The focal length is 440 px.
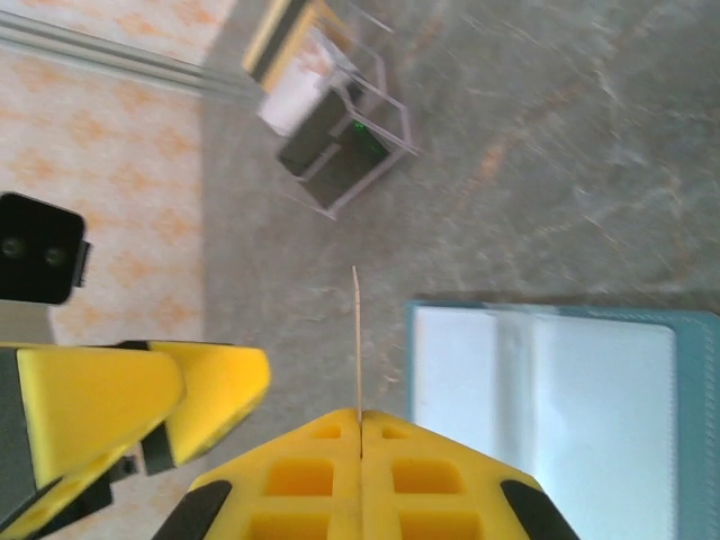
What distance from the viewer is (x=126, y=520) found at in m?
0.627

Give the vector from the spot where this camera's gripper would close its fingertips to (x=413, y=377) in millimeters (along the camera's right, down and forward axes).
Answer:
(28, 29, 161)

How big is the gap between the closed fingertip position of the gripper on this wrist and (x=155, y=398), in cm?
6.7

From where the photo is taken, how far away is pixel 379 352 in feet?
0.973

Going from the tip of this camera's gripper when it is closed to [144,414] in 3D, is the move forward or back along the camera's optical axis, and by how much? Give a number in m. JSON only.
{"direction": "forward", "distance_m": 0.028}

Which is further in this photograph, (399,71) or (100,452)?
(399,71)

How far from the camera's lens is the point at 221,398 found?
19.0 cm

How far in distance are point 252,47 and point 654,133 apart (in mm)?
266

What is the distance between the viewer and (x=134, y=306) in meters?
0.670

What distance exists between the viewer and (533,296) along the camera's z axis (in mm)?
201

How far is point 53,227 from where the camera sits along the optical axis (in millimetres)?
186

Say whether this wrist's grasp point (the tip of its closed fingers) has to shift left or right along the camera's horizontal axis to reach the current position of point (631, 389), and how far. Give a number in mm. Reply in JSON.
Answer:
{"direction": "right", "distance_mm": 96}

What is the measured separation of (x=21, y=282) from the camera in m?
0.175

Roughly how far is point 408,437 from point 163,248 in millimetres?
711

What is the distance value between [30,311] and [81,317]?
532 mm

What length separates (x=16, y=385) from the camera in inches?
4.35

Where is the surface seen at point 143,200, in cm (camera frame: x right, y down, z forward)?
(-35.2, -10.4, 69.7)

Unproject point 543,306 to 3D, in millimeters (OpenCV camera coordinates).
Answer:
(79, 18, 193)

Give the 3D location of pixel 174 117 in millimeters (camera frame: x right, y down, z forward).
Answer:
(-320, -251, 738)

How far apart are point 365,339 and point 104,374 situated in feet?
0.675

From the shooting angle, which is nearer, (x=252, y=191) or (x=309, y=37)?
(x=309, y=37)

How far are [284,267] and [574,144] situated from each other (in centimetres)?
29.6

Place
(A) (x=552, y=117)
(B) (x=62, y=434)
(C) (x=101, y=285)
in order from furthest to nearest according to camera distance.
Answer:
(C) (x=101, y=285)
(A) (x=552, y=117)
(B) (x=62, y=434)

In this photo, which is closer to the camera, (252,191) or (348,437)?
(348,437)

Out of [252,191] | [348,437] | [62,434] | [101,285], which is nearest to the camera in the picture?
[348,437]

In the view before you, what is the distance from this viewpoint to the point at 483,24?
228mm

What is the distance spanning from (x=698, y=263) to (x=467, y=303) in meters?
0.104
